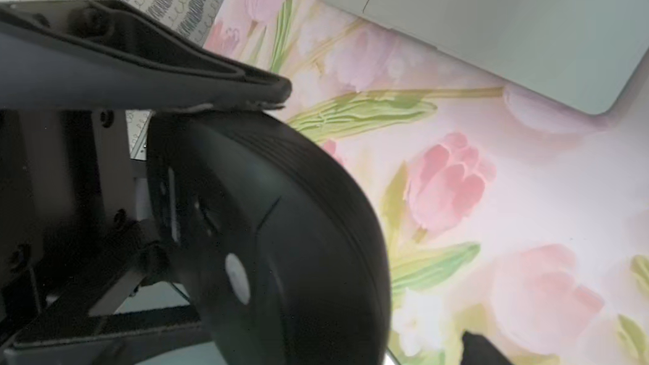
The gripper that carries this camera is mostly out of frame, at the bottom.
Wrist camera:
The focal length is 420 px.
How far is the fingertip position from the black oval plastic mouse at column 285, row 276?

My estimate: 1.1 in.

